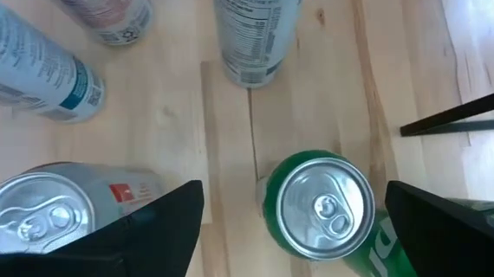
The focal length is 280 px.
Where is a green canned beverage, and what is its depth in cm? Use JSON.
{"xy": [315, 194], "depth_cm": 15.0}
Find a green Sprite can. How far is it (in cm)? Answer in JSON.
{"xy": [380, 262], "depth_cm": 18.5}
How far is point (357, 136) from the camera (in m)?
0.285
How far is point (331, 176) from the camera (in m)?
0.152
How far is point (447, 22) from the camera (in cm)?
30.9
